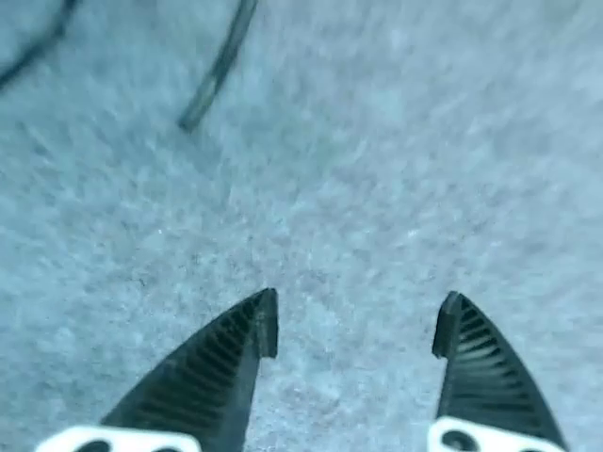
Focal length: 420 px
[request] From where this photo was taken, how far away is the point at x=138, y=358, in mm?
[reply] 178 millimetres.
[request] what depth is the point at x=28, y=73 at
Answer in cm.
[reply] 16.2 centimetres.
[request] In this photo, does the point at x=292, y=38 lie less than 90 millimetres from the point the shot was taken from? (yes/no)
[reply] No.
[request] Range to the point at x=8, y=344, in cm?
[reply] 17.3 centimetres.
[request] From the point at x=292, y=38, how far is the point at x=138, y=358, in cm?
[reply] 14.5 centimetres.
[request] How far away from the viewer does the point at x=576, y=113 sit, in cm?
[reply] 18.4 centimetres.
